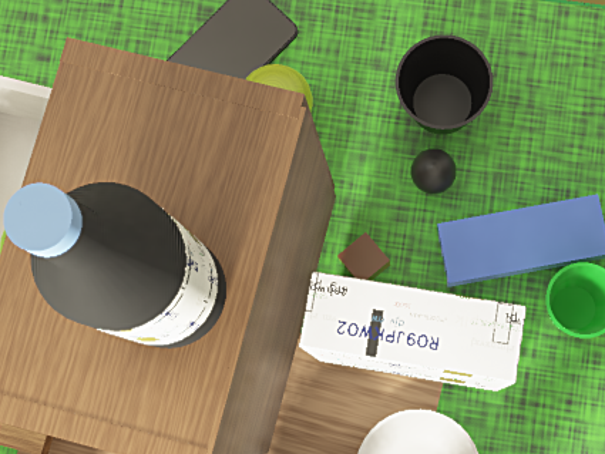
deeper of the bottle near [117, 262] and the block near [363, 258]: The block.
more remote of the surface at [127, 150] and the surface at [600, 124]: The surface at [600, 124].
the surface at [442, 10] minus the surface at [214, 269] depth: 41.5 cm.
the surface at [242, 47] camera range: 121.2 cm.
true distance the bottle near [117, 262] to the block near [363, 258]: 54.4 cm.
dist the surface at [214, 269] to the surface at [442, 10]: 51.4 cm.
